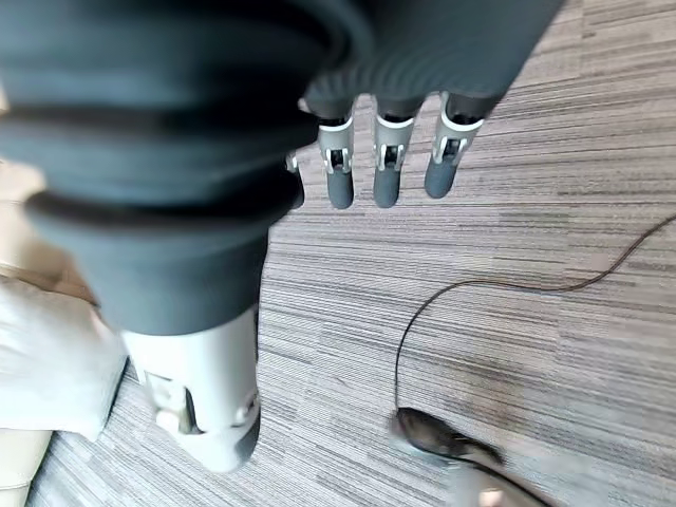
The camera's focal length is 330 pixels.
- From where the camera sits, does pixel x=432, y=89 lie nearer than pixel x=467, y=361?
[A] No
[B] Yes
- B
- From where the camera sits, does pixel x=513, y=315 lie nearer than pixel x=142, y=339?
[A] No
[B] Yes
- A
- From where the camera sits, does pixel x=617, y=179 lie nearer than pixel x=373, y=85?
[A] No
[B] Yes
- A
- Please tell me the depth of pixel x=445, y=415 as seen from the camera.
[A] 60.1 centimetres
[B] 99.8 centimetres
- A
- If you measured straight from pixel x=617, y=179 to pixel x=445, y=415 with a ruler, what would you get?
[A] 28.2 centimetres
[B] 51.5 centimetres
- B
